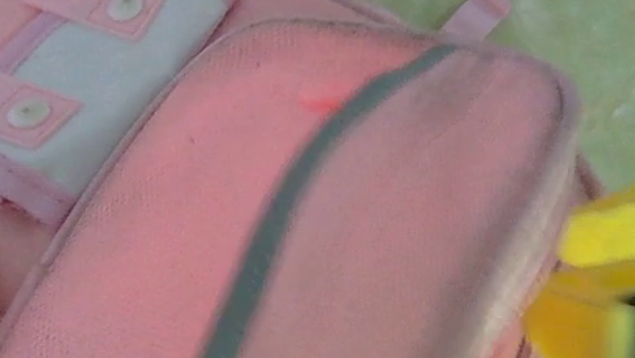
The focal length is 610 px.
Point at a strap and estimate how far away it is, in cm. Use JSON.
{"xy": [480, 14], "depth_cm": 40.6}
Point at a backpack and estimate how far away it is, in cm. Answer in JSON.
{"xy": [168, 186], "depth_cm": 20.5}
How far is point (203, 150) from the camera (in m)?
0.212
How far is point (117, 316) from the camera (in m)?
0.186
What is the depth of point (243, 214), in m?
0.209
